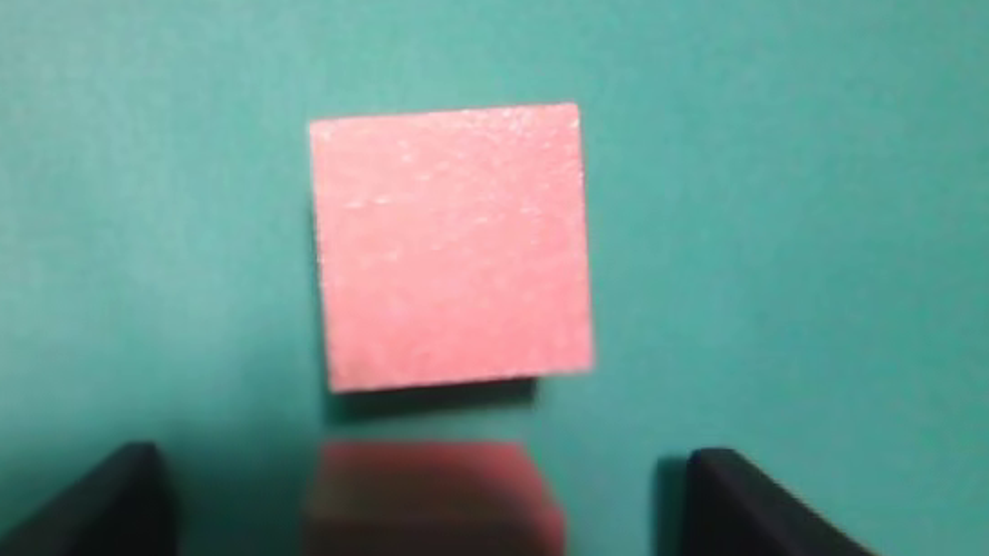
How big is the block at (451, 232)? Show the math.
Real span ~ 3.0 cm
Edges: (443, 113), (462, 380)
Apparent span = sqrt((462 - 443)**2 + (380 - 113)**2) = 268 px
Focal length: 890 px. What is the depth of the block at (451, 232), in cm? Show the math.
Depth = focal length * real span / apparent span = 890 * 3.0 / 268 = 10.0 cm
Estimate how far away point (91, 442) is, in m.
0.125
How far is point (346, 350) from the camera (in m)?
0.098
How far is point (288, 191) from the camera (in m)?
0.124
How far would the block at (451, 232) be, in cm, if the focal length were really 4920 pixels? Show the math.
Depth = focal length * real span / apparent span = 4920 * 3.0 / 268 = 55.1 cm
